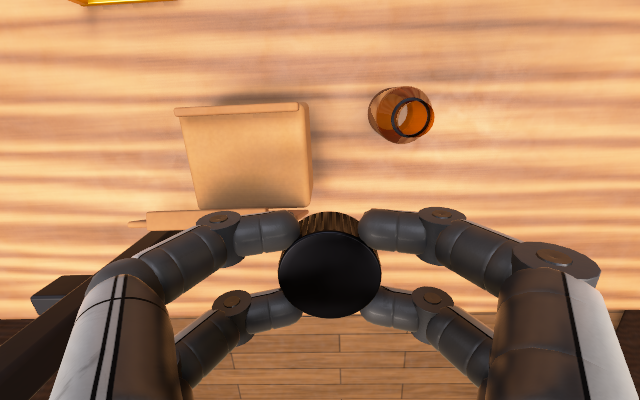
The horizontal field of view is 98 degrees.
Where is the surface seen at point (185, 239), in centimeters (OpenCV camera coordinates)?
(-4.3, 1.3, 8.9)

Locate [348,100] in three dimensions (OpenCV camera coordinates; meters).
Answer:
(0.041, -0.142, 0.397)

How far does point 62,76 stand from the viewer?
1.301 feet

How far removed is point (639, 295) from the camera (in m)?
0.498

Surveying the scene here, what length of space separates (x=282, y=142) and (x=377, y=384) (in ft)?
5.983

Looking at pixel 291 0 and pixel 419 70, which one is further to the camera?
pixel 419 70

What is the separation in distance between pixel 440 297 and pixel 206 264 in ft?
0.296

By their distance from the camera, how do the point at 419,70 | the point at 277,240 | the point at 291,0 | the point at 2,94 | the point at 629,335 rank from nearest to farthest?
the point at 277,240 < the point at 291,0 < the point at 419,70 < the point at 2,94 < the point at 629,335

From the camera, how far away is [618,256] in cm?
47.2

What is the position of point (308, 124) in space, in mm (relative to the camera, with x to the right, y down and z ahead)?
(-15, -101, 374)

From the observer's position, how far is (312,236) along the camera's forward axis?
0.344 ft

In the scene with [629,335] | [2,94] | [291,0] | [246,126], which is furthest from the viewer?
[629,335]

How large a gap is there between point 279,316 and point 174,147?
0.397 meters

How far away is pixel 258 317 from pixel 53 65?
1.663 ft

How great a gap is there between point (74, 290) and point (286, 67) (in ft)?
1.171

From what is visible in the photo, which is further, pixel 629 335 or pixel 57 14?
pixel 629 335

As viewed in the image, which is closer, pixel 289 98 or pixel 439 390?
pixel 289 98

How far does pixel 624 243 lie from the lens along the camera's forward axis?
0.463m

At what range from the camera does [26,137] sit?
429mm

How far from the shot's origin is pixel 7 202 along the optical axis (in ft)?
1.540

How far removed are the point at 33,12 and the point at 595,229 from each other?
888 millimetres

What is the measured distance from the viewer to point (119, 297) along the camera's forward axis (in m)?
0.062

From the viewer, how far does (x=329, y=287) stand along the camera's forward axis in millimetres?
112
